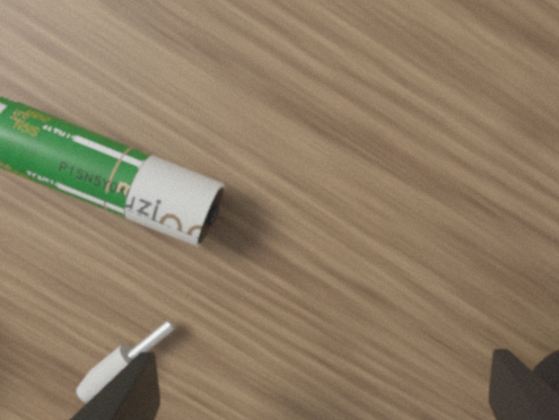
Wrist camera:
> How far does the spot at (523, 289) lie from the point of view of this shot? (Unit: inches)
About 7 inches from the camera.
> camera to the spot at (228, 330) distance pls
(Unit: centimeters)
19 centimeters, roughly.
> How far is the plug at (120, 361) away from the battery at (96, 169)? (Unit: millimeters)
roughly 62 millimeters
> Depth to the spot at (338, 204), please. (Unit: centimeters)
Estimated at 18 centimeters.
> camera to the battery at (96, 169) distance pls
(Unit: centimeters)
Around 16 centimeters.
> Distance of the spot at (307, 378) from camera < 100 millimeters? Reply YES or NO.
NO
